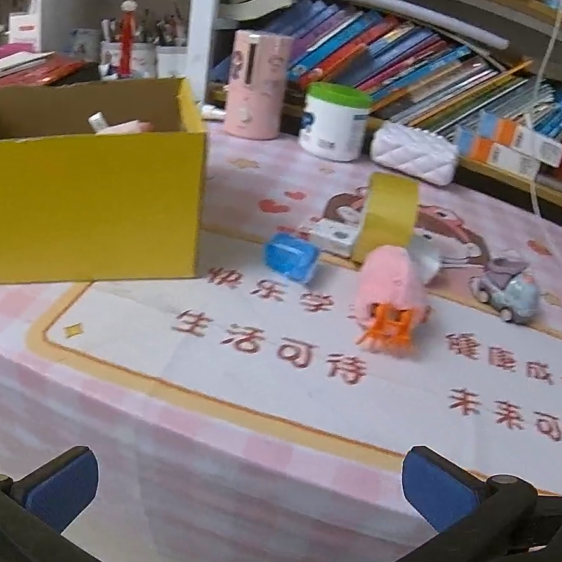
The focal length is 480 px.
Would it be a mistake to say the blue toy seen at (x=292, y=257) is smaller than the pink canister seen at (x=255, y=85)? No.
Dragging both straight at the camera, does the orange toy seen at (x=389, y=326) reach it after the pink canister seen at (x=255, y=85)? No.
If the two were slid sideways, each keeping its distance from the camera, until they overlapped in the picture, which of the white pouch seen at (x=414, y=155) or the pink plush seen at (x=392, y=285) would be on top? The pink plush.
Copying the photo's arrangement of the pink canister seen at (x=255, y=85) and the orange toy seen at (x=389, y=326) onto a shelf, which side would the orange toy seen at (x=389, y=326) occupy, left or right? Right.
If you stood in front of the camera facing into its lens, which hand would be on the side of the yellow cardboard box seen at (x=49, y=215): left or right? Right.
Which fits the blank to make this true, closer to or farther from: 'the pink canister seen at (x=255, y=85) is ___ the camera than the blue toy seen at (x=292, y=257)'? Farther from.
